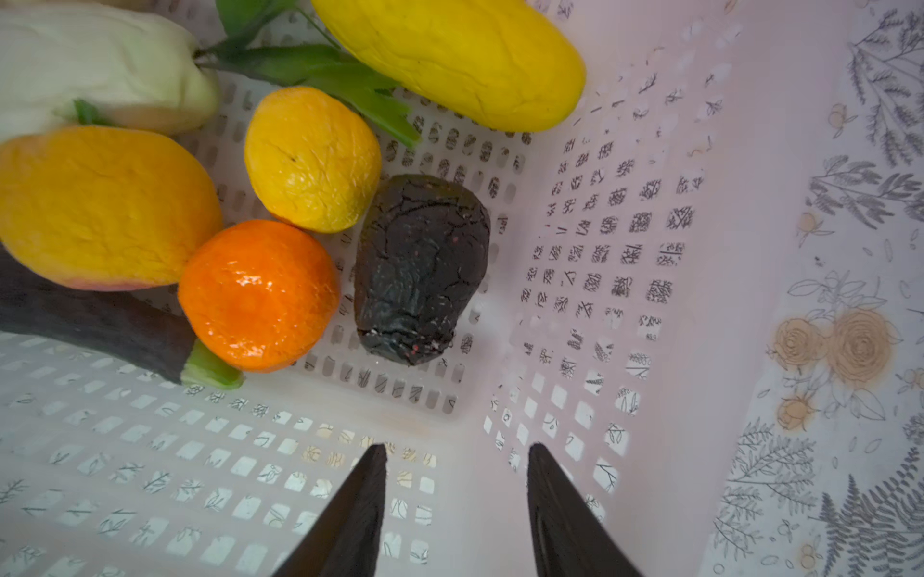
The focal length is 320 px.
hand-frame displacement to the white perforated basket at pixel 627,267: right by 6 centimetres, then up by 4 centimetres, then forward by 4 centimetres
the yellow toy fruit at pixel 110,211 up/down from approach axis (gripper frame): up by 6 centimetres
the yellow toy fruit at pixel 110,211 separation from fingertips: 14 centimetres
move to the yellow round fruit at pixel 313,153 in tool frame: left by 5 centimetres, then up by 7 centimetres, then forward by 7 centimetres
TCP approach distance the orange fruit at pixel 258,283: 5 centimetres
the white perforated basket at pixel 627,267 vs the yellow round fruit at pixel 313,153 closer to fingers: the white perforated basket
